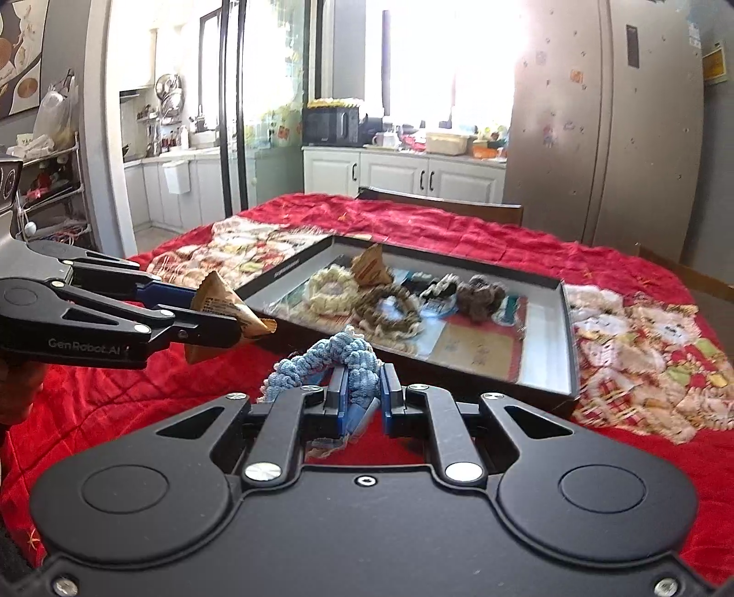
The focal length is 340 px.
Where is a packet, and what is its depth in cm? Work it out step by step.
Position in the image: (368, 266)
Edges: (352, 274), (383, 263)
Size in pixels = √((383 − 352)² + (274 − 263)²) = 33 px
Physical size ≈ 3.9 cm
Depth = focal length × physical size ÷ size in pixels = 340 × 3.9 ÷ 33 = 40.2 cm
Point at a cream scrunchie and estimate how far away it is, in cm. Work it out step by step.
Position in the image: (325, 303)
Edges: (305, 287), (358, 291)
Size in pixels = √((358 − 305)² + (291 − 287)²) = 53 px
Physical size ≈ 5.9 cm
Depth = focal length × physical size ÷ size in pixels = 340 × 5.9 ÷ 53 = 37.8 cm
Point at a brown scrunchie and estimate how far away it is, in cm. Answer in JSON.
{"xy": [480, 299], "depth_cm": 34.3}
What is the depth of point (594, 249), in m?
0.58
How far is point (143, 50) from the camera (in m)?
2.62
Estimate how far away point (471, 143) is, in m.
1.84
